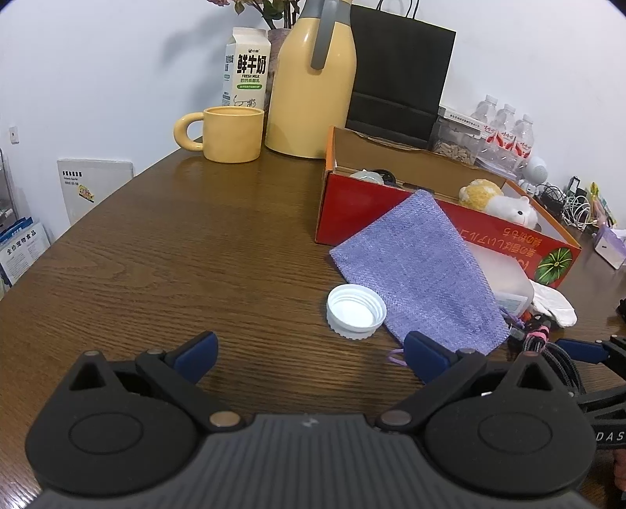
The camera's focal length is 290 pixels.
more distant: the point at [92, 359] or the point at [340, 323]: the point at [340, 323]
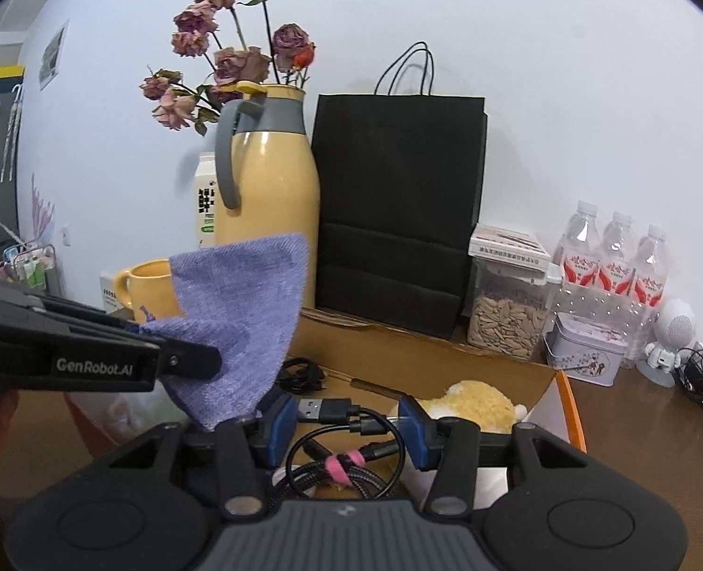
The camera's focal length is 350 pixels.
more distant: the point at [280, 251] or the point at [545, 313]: the point at [545, 313]
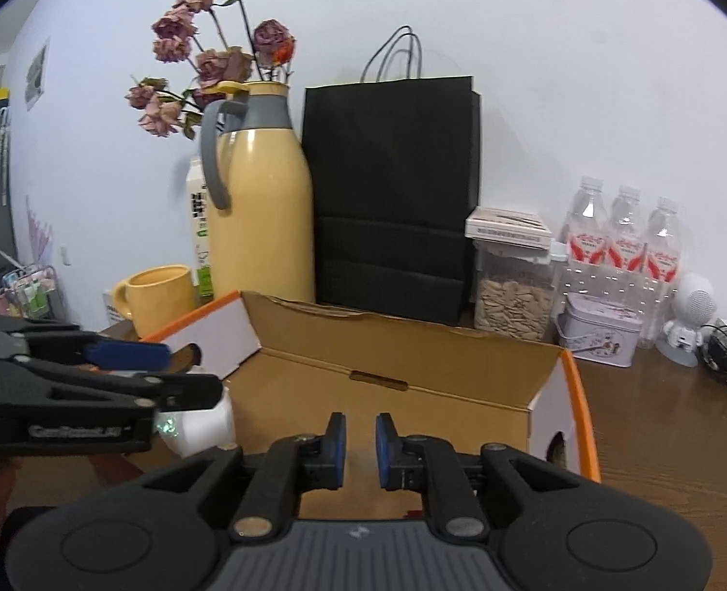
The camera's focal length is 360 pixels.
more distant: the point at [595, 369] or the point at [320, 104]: the point at [320, 104]
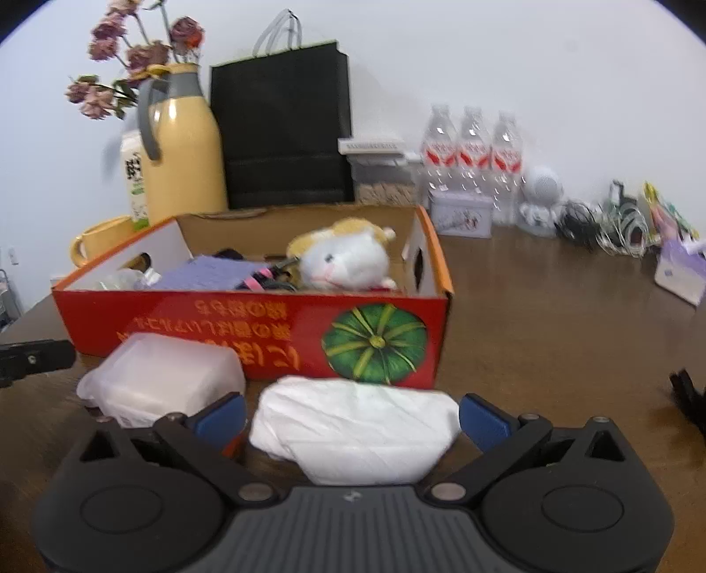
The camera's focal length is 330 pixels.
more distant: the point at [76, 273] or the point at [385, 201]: the point at [385, 201]
